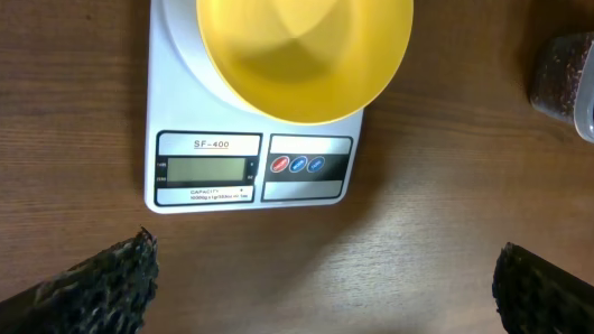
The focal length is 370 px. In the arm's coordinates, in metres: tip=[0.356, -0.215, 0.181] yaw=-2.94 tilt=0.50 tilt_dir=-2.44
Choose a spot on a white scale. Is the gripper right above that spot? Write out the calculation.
White scale: pixel (234, 159)
Where the gripper would land: (221, 131)
Error right in the picture ≈ 0.008 m
Error up in the picture ≈ -0.021 m
Picture right, in the arm's axes = (cos(yaw), sin(yaw)) = (cos(-2.94), sin(-2.94)) = (-0.980, -0.200)
Picture up, in the arm's axes = (-sin(yaw), cos(yaw)) = (0.200, -0.980)
Move = error right · picture right + error up · picture up = 0.008 · (-0.980, -0.200) + (-0.021) · (0.200, -0.980) = (-0.012, 0.019) m
Goal = tip + move = (0.356, -0.215) + (-0.012, 0.019) = (0.344, -0.196) m
Distance to move = √((-0.012)² + 0.019²) = 0.022 m
Lined up (within 0.02 m)? 0.022 ≥ 0.02, so no
